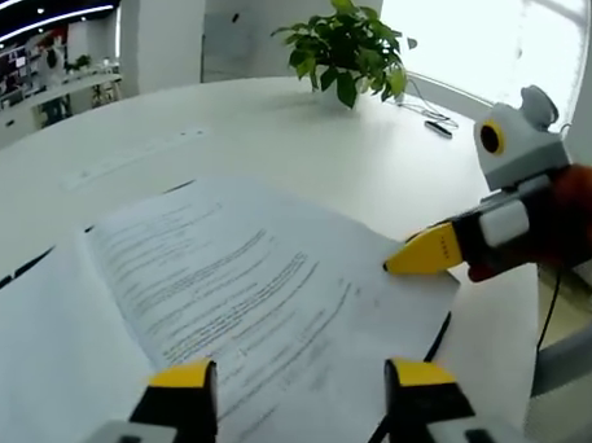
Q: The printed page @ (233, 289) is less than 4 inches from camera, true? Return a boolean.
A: false
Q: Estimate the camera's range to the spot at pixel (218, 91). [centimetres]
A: 83.3 centimetres
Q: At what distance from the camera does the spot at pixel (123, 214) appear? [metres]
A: 0.249 metres
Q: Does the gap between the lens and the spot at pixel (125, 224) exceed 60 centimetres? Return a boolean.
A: false
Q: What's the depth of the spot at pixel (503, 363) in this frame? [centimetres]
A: 16.1 centimetres
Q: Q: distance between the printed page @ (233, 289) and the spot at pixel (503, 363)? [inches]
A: 9.4 inches
